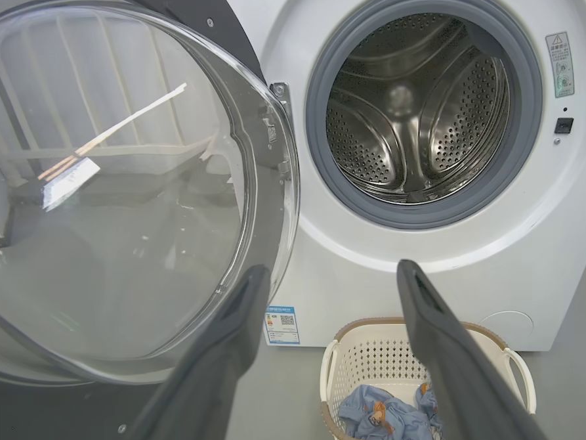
What's the distance to point (483, 35) from the camera position?
=> About 36 centimetres from the camera.
camera to point (564, 282) distance pls
=> It's 47 centimetres away.
depth from camera for point (346, 420)
=> Close to 49 centimetres.
What depth would a depth sensor at the camera report for point (555, 101)?
=> Roughly 36 centimetres from the viewpoint.
